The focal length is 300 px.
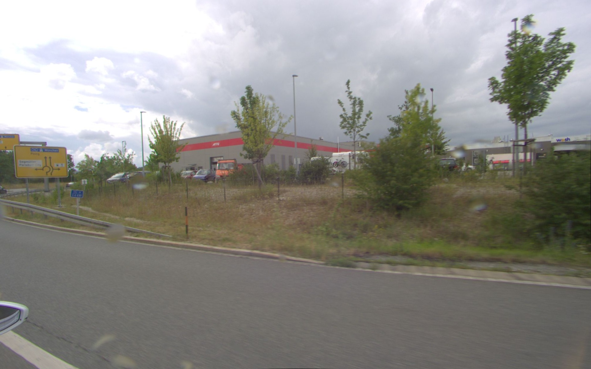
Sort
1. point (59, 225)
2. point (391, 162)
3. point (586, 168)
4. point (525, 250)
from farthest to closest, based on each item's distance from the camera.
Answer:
point (59, 225), point (391, 162), point (525, 250), point (586, 168)

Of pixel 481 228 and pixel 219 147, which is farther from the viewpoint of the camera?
pixel 219 147

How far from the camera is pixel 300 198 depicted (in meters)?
13.1

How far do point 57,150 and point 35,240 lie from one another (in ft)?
50.2

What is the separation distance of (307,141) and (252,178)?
3676 cm

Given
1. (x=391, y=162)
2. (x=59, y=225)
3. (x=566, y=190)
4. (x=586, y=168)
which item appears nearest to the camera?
(x=586, y=168)

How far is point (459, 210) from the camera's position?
392 inches

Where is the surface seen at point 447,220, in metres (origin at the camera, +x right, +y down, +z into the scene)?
(4.86, 0.92, 9.69)

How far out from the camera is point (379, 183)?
10.7 meters

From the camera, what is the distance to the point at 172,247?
792 centimetres

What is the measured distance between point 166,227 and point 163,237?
1.42 m

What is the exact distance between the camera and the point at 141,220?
13.2 metres

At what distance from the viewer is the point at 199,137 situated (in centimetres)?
5116

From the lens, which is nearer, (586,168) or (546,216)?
(586,168)

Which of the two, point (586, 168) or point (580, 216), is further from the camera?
point (580, 216)

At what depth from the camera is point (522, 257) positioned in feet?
21.0

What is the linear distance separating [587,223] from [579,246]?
33.6 inches

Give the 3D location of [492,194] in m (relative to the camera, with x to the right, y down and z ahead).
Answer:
(6.44, 0.15, 9.91)

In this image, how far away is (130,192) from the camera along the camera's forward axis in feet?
67.4

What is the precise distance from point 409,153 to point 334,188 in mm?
5534

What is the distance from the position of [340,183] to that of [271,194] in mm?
4350

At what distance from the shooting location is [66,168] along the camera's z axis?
2103 centimetres

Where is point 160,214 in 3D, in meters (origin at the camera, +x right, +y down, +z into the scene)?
(-6.35, 1.09, 14.16)
